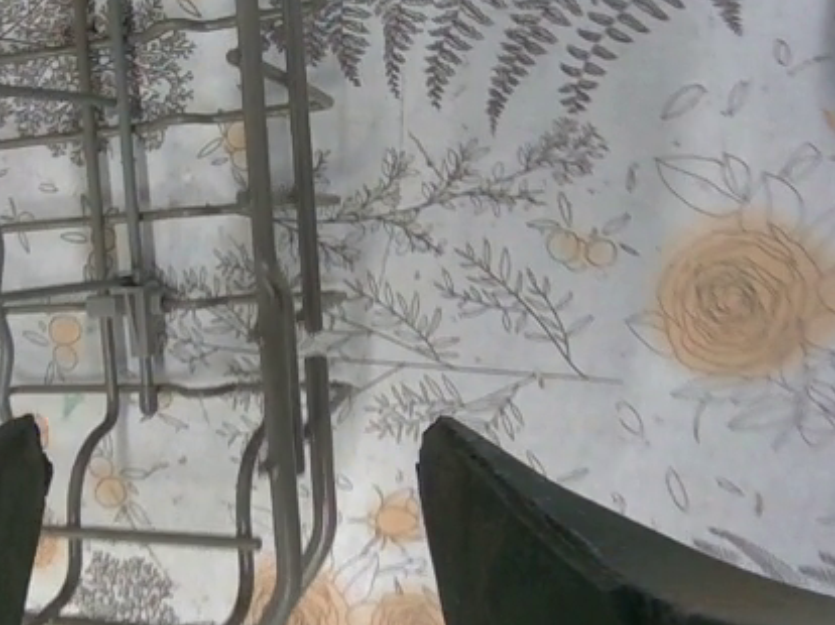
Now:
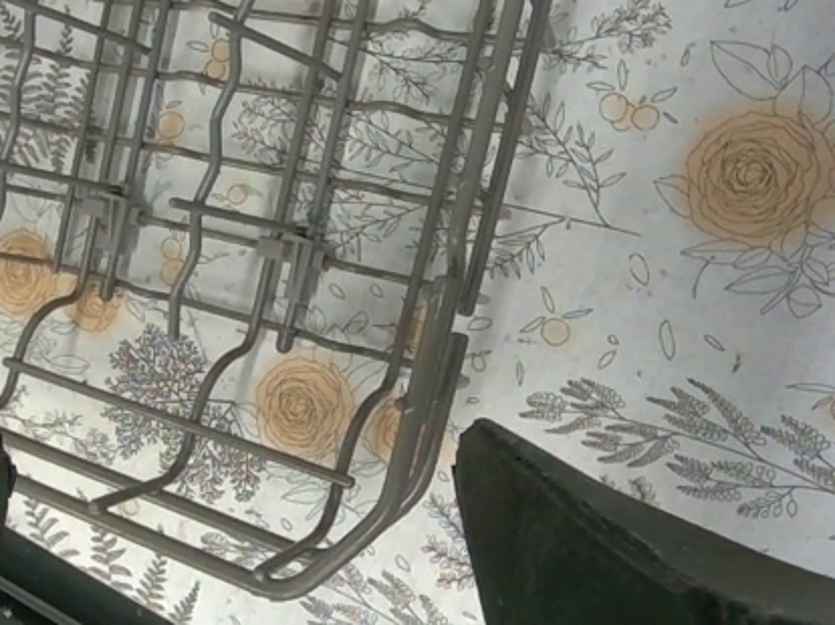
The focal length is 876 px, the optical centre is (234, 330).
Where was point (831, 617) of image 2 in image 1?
on the gripper
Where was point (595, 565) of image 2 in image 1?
on the gripper
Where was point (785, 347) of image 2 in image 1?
[807, 480]
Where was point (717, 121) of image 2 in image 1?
[681, 247]
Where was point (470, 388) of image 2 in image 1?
hidden
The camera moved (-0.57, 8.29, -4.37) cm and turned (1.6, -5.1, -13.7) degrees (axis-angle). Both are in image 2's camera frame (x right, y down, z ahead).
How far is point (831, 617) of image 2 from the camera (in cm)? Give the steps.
Match in image 1: it moves with the camera, so can't triangulate
Depth by eye ≈ 6.3 cm
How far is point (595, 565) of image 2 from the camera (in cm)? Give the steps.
Match in image 1: it moves with the camera, so can't triangulate
Depth by eye ≈ 9.1 cm
